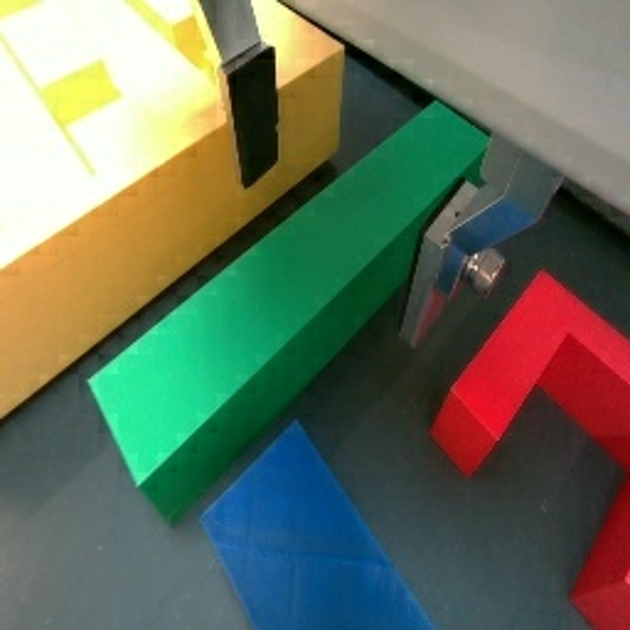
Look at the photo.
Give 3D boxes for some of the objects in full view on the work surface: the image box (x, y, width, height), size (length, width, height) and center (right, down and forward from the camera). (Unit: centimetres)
green rectangular block: [89, 103, 398, 416], [19.5, 3.8, 3.6], [0.6, -1.2, 17.7] cm

